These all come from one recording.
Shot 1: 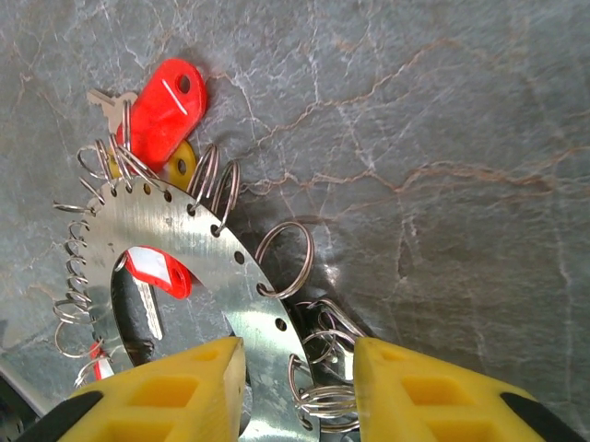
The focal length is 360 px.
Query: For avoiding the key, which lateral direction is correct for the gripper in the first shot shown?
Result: right
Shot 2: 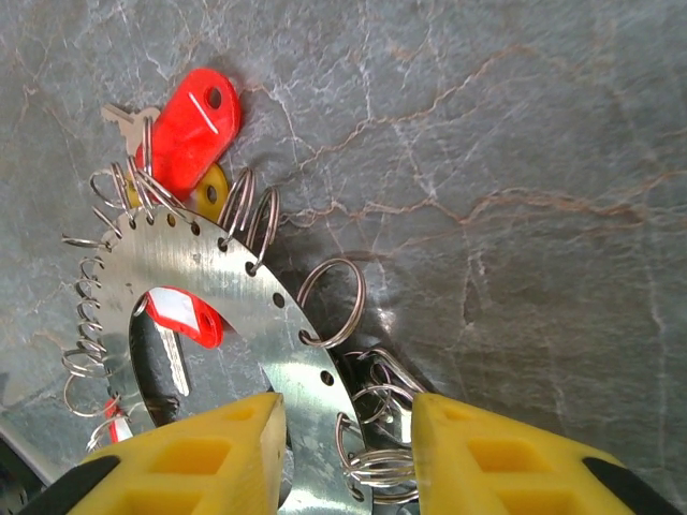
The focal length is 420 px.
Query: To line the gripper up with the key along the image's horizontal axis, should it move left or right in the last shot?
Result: left
